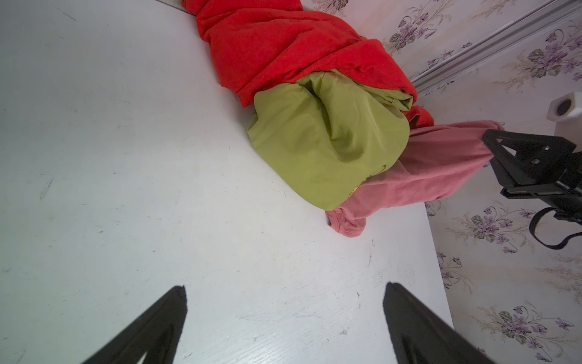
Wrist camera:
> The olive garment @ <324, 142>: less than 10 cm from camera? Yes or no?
no
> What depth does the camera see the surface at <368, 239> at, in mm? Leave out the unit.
412
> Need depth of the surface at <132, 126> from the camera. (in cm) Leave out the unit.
22.3
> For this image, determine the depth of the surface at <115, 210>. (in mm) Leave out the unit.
201
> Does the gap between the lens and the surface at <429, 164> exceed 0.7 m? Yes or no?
no
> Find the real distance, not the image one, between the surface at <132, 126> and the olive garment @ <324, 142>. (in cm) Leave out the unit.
21.8
